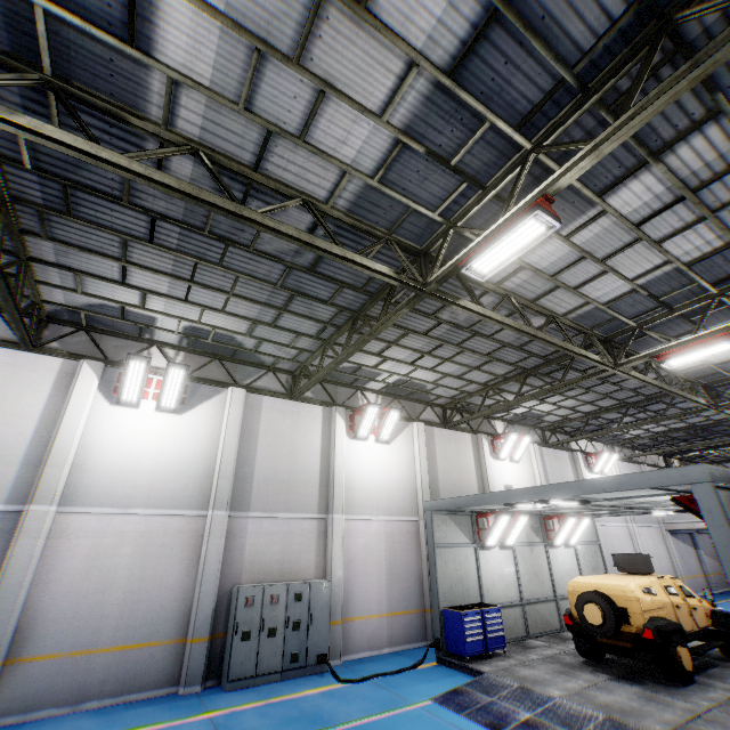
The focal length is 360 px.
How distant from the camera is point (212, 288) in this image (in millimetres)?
9336

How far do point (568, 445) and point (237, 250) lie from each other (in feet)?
71.7

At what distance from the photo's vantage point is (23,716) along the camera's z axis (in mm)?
7586

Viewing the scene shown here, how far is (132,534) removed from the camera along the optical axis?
963cm

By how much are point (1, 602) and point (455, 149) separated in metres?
12.9

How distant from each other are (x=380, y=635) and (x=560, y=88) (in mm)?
14713

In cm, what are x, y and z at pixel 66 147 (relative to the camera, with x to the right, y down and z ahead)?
(-395, -287, 483)

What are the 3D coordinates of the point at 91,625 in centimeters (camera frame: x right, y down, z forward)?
(-644, 614, 860)

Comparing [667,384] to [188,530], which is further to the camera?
[667,384]

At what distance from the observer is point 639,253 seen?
8383 millimetres

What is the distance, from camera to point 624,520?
22.1 meters

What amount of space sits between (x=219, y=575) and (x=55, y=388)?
22.4 ft

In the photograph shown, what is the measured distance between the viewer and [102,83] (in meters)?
5.20

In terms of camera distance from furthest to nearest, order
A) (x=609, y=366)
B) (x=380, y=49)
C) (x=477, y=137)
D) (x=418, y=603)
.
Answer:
(x=418, y=603) → (x=609, y=366) → (x=477, y=137) → (x=380, y=49)

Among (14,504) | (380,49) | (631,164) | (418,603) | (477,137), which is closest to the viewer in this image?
(380,49)

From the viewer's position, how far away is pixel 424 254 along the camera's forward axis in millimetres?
8102

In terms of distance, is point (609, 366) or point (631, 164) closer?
point (631, 164)

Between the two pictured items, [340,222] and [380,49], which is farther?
[340,222]

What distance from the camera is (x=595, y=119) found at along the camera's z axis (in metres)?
5.69

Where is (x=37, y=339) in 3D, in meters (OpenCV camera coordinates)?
(-9.07, -0.71, 10.09)

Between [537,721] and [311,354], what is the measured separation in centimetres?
1060

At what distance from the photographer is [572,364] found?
1259 cm

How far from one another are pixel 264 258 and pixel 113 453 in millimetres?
6928
